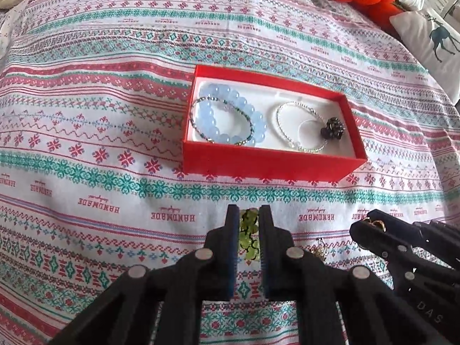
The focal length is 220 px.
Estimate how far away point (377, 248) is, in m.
0.125
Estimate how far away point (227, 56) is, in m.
0.269
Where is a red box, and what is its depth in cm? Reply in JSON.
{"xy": [203, 157], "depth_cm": 17.6}
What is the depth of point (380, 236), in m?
0.128
